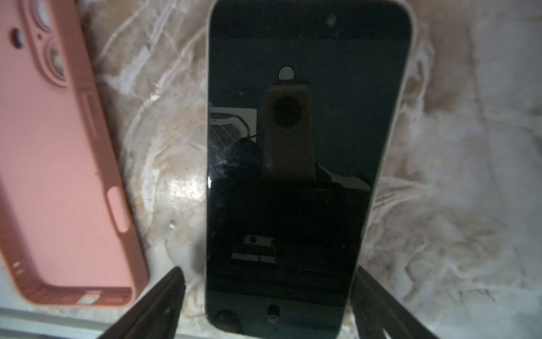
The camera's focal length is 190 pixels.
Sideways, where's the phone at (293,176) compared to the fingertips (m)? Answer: 0.011 metres to the right
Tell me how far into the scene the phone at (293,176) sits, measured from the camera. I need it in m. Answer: 0.075 metres
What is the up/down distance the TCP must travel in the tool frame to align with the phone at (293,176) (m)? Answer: 0.051 metres up
